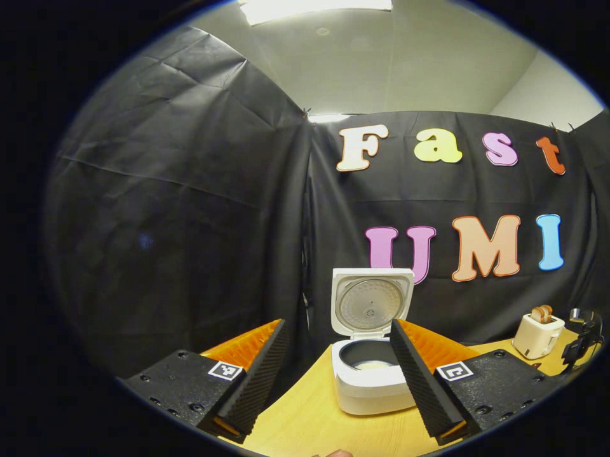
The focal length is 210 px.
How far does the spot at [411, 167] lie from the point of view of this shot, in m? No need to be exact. 0.81 meters
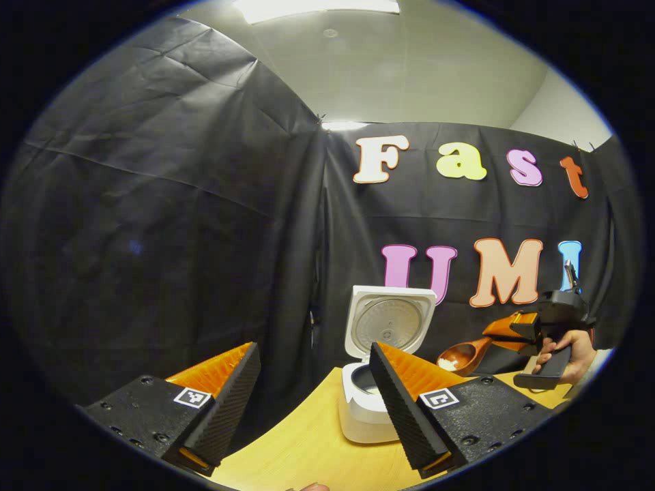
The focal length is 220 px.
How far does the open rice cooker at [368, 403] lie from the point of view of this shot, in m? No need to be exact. 0.27 meters
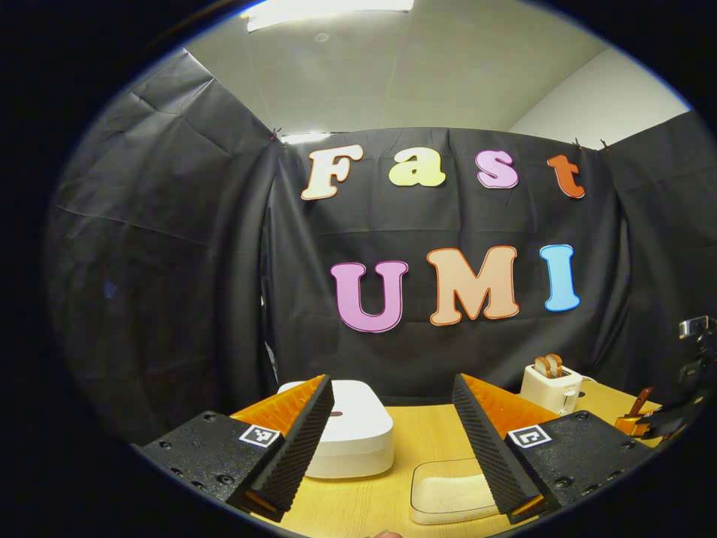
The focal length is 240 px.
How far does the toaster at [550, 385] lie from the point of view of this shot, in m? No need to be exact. 0.38 meters
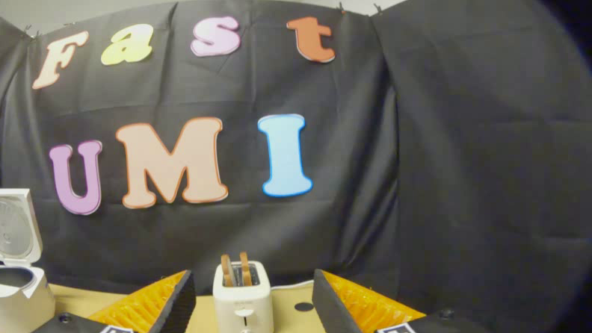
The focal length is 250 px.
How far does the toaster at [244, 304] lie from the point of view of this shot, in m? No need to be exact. 0.39 meters
